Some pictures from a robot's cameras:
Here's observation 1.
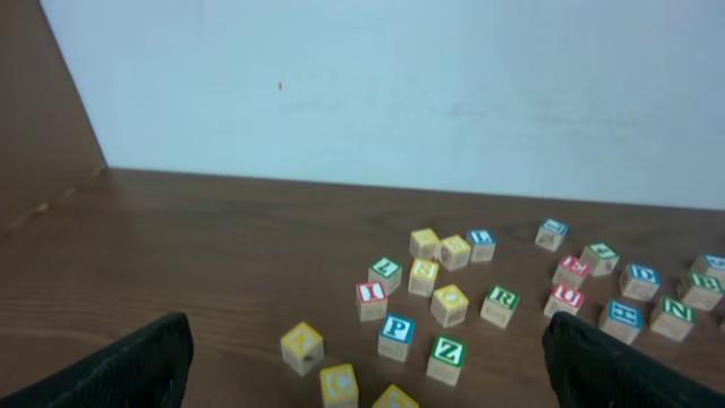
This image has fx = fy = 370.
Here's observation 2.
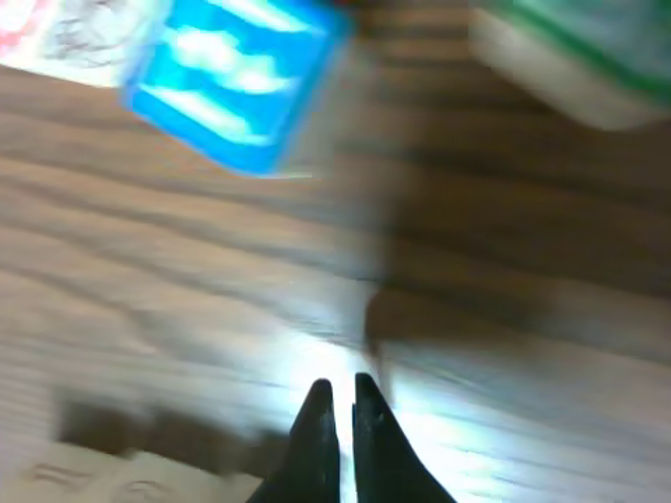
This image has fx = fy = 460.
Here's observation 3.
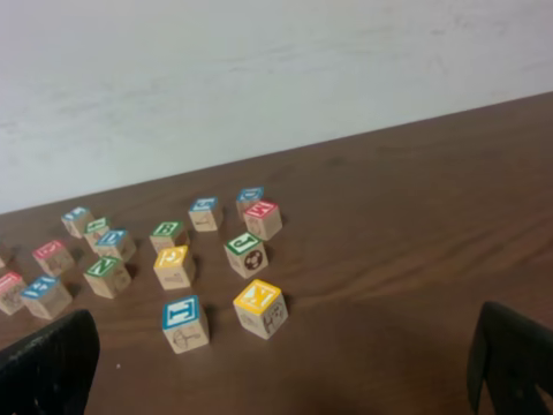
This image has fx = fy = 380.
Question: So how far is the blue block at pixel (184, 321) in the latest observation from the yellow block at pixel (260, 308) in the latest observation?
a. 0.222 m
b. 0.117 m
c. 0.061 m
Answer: c

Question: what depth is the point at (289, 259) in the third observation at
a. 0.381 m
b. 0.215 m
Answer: a

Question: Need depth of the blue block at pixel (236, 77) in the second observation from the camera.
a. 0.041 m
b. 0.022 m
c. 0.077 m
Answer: c

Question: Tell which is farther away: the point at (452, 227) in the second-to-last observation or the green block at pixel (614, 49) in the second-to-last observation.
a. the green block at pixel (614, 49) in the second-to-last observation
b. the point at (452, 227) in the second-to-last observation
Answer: b

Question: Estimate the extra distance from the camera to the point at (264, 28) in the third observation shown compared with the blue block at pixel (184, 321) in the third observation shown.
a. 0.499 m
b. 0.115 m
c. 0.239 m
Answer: c

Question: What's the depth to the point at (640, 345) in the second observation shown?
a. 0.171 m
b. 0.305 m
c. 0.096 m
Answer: c

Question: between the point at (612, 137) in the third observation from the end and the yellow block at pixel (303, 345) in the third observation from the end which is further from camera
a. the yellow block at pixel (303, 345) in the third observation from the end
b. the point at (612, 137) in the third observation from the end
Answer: b

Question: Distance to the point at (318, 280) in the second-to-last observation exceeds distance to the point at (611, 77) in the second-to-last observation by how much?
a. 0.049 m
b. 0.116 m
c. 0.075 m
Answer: a

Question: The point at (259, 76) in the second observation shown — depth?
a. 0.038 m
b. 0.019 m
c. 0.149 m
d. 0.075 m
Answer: d

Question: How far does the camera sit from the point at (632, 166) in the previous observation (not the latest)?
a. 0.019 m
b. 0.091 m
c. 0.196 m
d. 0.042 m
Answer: b

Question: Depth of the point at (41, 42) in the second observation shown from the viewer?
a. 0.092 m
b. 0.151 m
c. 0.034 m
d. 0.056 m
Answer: a

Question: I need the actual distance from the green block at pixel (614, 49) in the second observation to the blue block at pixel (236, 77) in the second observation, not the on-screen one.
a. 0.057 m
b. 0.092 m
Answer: a

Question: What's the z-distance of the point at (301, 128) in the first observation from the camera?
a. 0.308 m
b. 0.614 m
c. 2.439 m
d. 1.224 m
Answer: b

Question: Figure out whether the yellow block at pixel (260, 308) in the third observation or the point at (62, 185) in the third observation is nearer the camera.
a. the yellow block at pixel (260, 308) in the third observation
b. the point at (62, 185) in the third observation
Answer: a

